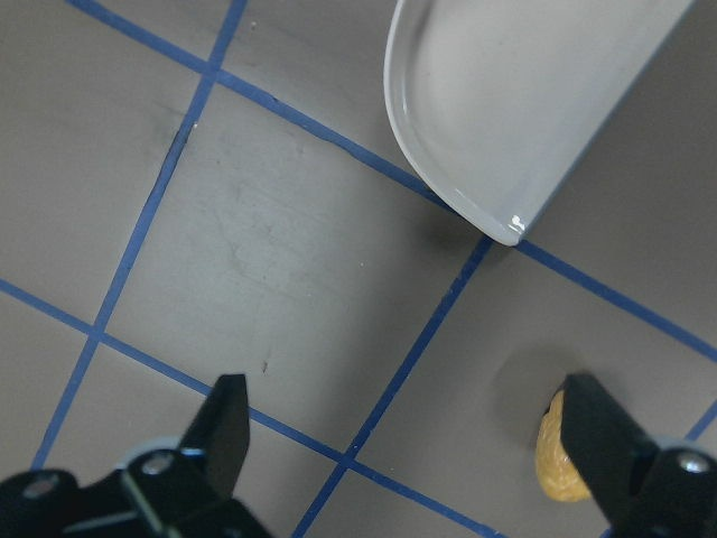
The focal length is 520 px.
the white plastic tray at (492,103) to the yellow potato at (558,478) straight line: 30.3 centimetres
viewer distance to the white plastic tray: 38.8 centimetres
